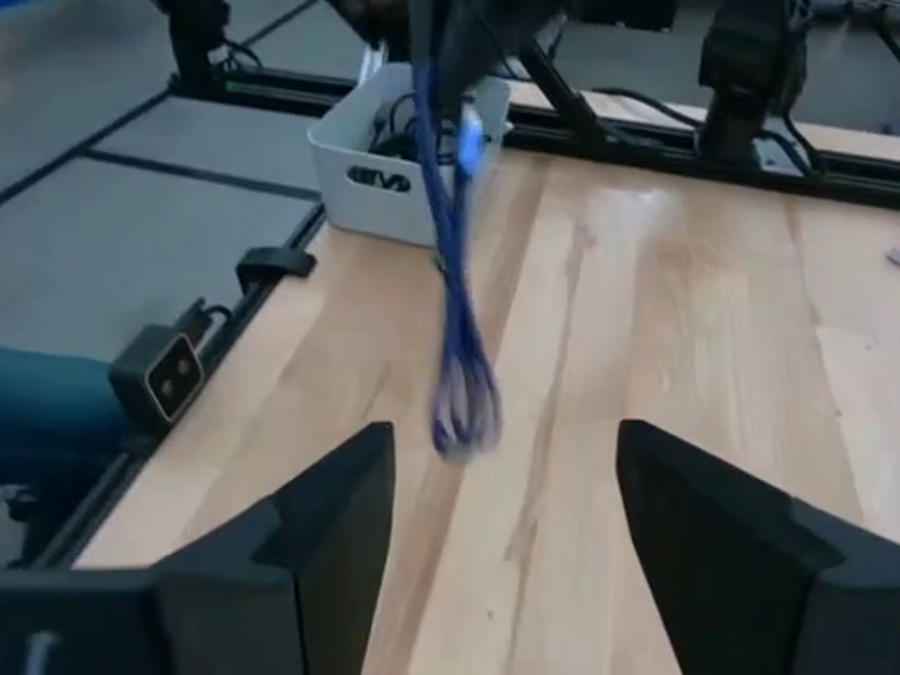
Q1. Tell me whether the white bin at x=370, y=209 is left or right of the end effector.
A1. left

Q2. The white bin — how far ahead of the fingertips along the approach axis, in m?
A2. 0.423 m

